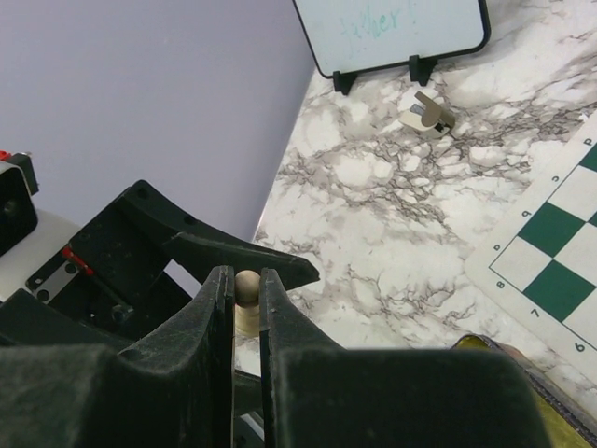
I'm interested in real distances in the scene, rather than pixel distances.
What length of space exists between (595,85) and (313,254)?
1.160 ft

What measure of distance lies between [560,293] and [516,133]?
16.2 cm

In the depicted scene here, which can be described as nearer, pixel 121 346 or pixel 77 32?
pixel 121 346

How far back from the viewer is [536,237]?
36.3cm

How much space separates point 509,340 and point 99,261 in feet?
1.069

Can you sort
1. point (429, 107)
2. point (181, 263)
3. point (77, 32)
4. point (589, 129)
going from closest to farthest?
point (181, 263), point (589, 129), point (429, 107), point (77, 32)

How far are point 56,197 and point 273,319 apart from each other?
0.610 metres

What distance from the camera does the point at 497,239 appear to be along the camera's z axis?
388mm

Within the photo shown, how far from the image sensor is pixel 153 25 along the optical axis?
2.091ft

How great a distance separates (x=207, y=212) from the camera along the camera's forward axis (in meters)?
0.727

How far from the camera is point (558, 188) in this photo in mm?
363

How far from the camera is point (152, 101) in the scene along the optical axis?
0.649 meters

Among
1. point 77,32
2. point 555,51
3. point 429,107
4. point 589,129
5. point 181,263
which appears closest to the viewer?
point 181,263

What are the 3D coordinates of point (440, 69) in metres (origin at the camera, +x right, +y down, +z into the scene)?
(0.174, -0.190, 0.515)

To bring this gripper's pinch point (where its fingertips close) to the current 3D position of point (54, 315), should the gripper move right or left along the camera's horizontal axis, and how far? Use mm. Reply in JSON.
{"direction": "left", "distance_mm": 88}

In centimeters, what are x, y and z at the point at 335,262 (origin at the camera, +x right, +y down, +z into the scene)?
(4.7, 5.1, 54.0)

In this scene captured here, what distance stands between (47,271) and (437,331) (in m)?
0.342

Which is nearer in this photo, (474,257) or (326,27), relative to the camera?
(474,257)

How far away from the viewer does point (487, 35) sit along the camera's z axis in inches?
17.10

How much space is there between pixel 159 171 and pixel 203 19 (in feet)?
0.896

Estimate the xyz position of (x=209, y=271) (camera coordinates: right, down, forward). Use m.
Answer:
(-0.052, 0.027, 0.232)

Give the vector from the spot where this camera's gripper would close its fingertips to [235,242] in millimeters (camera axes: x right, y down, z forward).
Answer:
(-17, -10, 76)

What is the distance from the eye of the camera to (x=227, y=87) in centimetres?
72.0

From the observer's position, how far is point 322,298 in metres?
0.539

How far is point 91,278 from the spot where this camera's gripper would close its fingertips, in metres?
0.112

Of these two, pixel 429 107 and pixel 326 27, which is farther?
pixel 326 27

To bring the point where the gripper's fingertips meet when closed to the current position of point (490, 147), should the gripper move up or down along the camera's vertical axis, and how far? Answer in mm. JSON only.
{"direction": "up", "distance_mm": 97}
